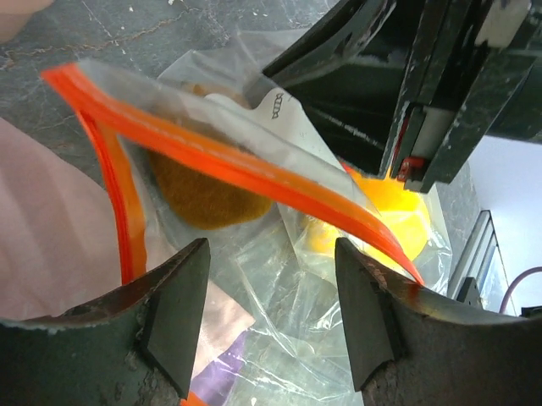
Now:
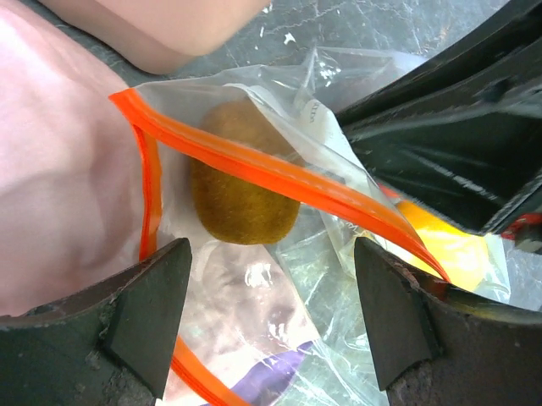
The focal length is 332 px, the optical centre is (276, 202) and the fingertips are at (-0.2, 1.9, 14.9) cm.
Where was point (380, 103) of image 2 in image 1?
[284, 66]
